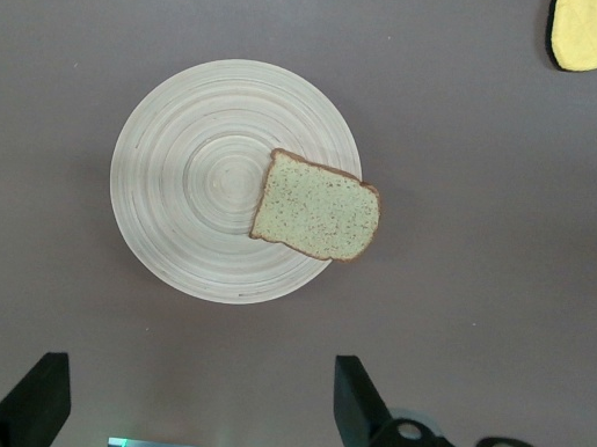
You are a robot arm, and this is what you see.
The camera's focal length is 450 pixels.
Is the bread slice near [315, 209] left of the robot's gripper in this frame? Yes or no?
No
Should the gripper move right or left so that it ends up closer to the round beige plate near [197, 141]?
left
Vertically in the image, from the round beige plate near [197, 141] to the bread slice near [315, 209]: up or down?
down
